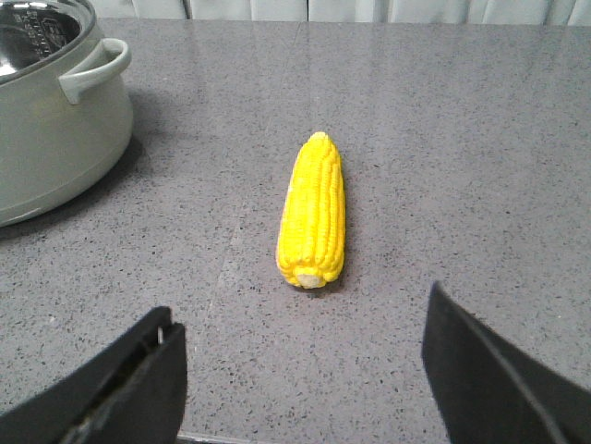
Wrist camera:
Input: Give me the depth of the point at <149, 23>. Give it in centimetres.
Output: About 74.5 cm from the camera.
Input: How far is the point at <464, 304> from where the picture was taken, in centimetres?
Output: Roughly 33.7 cm from the viewpoint.
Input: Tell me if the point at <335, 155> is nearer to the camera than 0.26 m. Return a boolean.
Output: false
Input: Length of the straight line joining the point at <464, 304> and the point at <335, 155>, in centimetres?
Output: It's about 16.6 cm.
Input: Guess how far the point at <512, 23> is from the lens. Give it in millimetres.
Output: 692 mm.
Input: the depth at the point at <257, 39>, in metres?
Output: Estimated at 0.687 m.
